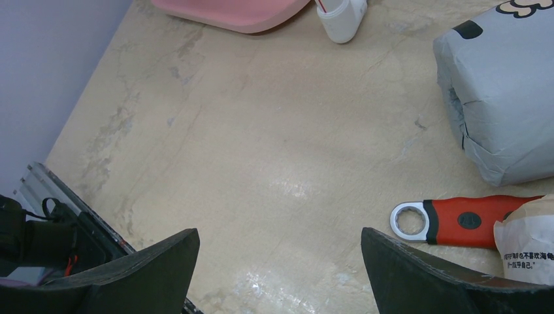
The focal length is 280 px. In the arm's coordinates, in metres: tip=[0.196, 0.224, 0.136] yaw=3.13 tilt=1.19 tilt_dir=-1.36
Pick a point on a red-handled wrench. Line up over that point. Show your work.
Red-handled wrench: at (460, 218)
Spot straight below the gripper: (349, 250)
Error right in the picture: about 0.089 m
Error up in the picture: about 0.015 m
Picture right, in the arm's axes = (cos(yaw), sin(yaw)) = (cos(3.13), sin(3.13)) = (-1.000, 0.012)
Picture up, in the arm's axes = (-sin(yaw), cos(yaw)) = (-0.012, -1.000)
Move = error right * picture right + error up * picture up = 0.089 * (-1.000, 0.012) + 0.015 * (-0.012, -1.000) = (-0.089, -0.014) m
Target = tip + move = (0.196, 0.224) + (-0.089, -0.014) = (0.107, 0.210) m
Distance to move = sqrt((-0.089)^2 + (-0.014)^2) = 0.090 m
Lined up to begin with (within 0.02 m)? 0.090 >= 0.02, so no
